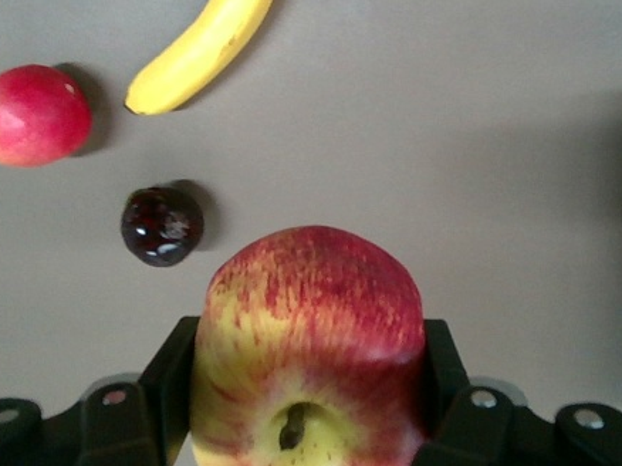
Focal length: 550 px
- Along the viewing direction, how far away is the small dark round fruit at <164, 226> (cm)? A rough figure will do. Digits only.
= 40
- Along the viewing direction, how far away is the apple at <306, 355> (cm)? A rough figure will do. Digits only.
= 12
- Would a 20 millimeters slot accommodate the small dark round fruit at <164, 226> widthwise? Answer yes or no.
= no
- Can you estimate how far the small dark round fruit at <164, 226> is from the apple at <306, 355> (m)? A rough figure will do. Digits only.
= 0.30
